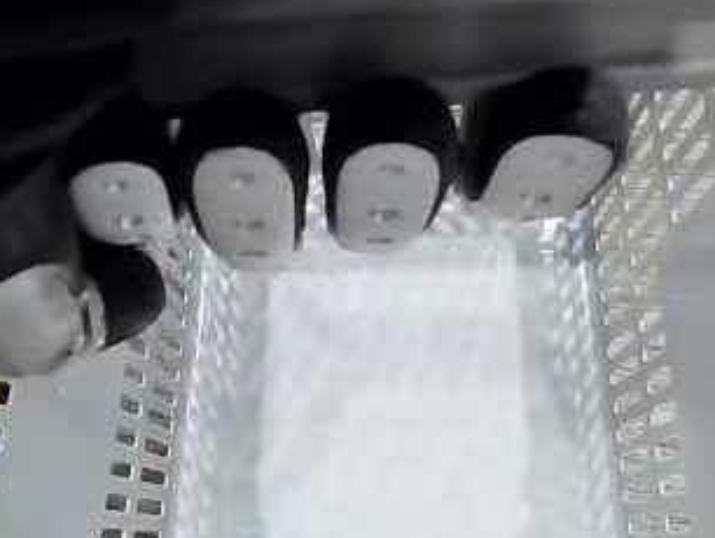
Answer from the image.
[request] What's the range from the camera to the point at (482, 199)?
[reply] 0.094 m
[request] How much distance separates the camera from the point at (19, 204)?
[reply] 0.066 m
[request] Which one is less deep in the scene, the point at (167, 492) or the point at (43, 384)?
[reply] the point at (43, 384)
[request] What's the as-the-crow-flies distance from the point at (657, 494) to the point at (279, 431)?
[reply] 0.171 m
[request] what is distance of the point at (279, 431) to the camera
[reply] 0.363 m
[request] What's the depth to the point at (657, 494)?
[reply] 0.305 m
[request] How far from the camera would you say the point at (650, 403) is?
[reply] 0.316 m
